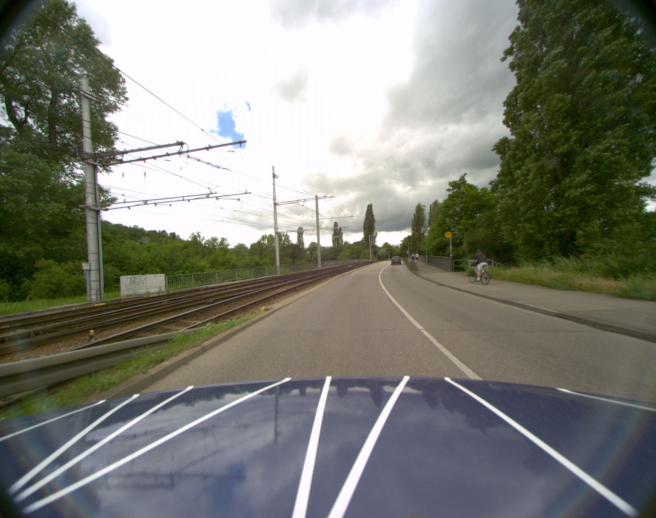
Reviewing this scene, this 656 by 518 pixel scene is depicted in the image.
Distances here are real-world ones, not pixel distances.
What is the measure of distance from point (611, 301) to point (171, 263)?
27197 mm

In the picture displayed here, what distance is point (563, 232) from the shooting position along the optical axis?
1196cm

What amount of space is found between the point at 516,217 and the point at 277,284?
56.0 ft

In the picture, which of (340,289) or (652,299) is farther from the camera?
(340,289)

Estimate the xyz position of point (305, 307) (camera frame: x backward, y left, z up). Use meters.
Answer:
(-8.29, 0.86, -1.66)

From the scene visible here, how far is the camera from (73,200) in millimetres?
17709

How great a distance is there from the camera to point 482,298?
9149 millimetres

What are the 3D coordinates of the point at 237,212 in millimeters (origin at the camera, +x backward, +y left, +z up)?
(-12785, 5114, 2721)

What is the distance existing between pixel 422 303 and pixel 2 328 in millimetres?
14880

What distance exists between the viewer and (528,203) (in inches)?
506

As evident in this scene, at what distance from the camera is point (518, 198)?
587 inches

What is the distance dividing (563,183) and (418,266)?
53.3 ft

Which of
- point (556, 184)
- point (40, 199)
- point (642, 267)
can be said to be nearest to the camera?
point (642, 267)

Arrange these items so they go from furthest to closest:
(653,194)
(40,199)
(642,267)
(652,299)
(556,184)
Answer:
(40,199)
(556,184)
(653,194)
(642,267)
(652,299)

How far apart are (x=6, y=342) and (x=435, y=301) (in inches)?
510

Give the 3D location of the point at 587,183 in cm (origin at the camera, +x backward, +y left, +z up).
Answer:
(-1200, -1343, 407)

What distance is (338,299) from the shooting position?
9.86m

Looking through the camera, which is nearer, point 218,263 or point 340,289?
point 340,289

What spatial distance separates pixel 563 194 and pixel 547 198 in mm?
1662

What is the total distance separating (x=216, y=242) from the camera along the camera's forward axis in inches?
1393

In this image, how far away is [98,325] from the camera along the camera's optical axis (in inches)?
313

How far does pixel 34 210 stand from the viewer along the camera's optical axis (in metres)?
15.4

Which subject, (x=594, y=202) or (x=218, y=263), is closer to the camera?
(x=594, y=202)
